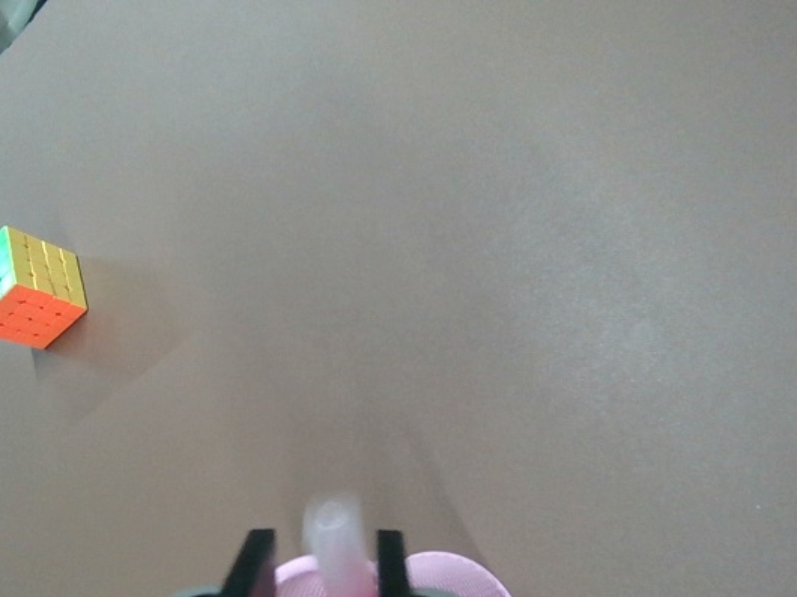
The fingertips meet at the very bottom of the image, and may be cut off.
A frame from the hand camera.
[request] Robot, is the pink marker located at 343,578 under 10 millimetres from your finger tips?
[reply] nope
